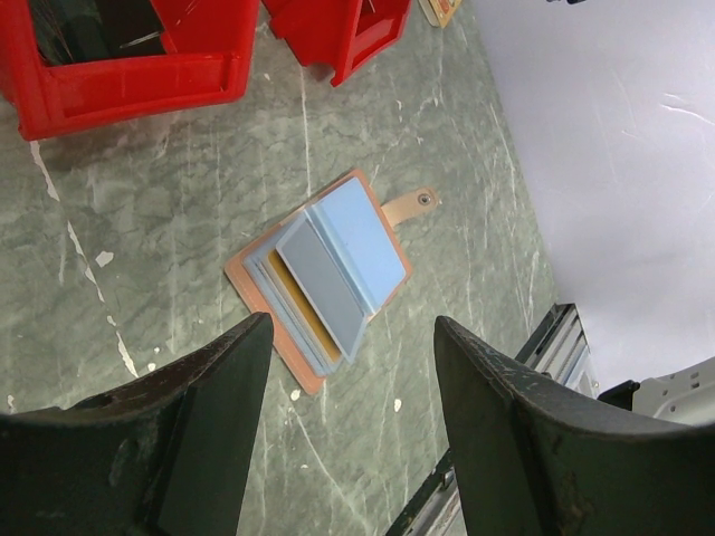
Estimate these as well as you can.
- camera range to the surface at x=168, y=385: 3 inches
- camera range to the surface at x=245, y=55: 9 inches
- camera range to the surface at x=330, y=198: 13 inches
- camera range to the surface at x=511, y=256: 23 inches
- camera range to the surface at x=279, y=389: 11 inches
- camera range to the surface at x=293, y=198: 12 inches
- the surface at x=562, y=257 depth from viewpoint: 28 inches
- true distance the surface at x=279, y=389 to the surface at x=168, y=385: 8 inches
